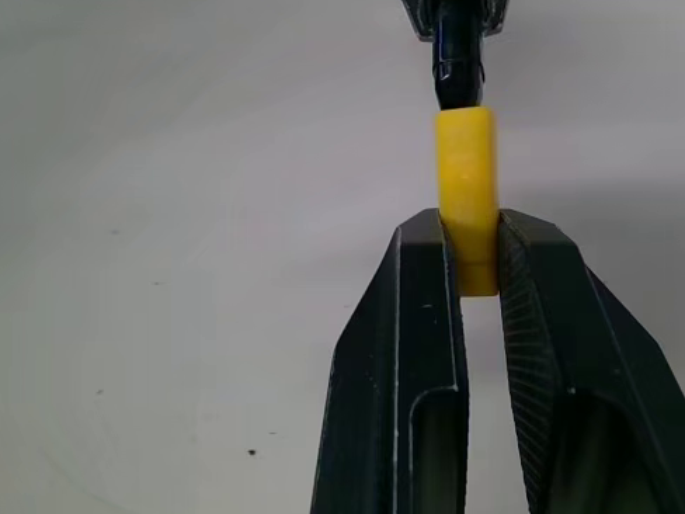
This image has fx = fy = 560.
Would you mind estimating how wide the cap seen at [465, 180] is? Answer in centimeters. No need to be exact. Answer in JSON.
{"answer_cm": 1}
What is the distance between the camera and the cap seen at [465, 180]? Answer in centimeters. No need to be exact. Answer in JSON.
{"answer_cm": 9}
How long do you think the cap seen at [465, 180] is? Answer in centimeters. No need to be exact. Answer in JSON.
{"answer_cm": 3}
